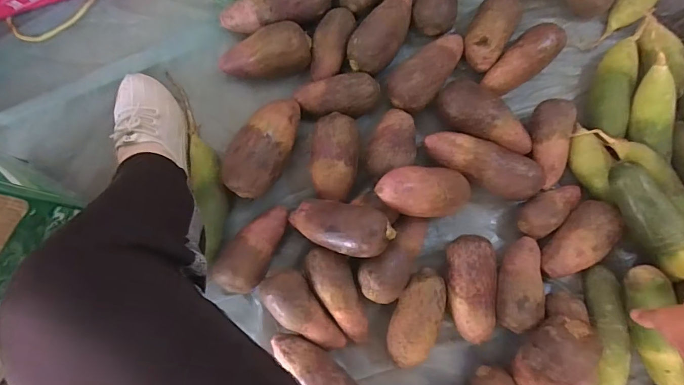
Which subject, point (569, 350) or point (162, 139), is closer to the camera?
point (569, 350)

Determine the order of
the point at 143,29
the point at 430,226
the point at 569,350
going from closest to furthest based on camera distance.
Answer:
1. the point at 569,350
2. the point at 430,226
3. the point at 143,29

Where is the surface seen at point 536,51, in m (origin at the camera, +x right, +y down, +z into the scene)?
(0.305, -0.222, 0.632)

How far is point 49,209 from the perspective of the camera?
0.398m

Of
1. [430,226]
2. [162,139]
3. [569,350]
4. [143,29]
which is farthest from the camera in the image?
[143,29]

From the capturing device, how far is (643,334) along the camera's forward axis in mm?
571

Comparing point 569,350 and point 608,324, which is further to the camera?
point 608,324

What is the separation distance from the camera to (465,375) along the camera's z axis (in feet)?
1.997

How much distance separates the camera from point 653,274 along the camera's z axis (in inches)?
21.20

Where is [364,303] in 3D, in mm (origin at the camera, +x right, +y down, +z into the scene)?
(33, 168, 606)

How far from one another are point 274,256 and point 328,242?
116 millimetres

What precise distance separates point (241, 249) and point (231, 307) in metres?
0.123

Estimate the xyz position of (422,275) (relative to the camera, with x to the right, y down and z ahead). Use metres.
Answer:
(0.119, 0.123, 0.594)

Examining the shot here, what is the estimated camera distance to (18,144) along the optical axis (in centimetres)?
61.0

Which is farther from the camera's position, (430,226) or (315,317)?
(430,226)

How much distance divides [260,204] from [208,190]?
0.272 ft

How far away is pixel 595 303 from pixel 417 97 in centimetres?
41.1

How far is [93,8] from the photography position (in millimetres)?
661

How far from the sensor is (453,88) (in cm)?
63.0

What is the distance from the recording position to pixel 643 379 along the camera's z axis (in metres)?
0.604

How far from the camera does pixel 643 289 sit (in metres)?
0.542

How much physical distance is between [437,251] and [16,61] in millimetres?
731

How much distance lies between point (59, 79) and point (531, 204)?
790 millimetres
